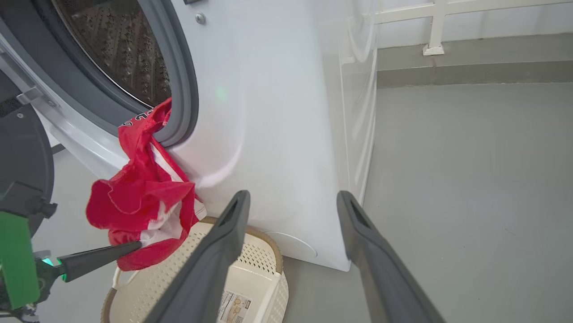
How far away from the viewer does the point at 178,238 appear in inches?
11.43

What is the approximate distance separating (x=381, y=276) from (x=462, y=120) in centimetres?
70.8

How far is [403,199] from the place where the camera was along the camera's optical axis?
47.0 cm

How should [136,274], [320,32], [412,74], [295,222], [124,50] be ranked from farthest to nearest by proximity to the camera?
[412,74] → [124,50] → [136,274] → [295,222] → [320,32]

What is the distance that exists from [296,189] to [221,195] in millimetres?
141

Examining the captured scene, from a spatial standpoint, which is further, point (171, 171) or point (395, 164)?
point (395, 164)

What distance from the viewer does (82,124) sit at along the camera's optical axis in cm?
37.9

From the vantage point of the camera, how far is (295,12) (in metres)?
0.127

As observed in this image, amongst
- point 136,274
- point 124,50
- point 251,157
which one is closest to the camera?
point 251,157

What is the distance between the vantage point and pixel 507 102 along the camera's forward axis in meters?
0.577

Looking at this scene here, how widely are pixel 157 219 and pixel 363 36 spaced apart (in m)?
0.339

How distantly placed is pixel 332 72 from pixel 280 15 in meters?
0.055

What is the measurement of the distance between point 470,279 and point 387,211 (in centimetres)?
17.1

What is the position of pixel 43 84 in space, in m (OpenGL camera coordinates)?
(-0.386, 0.123, -0.330)

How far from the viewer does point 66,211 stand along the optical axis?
816 mm

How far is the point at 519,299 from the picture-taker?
30.1cm

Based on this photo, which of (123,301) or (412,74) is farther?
(412,74)

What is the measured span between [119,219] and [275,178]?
18.8 centimetres

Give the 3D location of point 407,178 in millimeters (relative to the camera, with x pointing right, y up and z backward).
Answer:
(289, -41, -505)

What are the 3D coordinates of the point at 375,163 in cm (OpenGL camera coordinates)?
(23.4, -0.8, -55.6)

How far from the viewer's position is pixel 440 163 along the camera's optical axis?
509 mm

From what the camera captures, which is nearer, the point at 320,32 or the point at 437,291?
the point at 320,32

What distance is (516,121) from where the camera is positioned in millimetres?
530
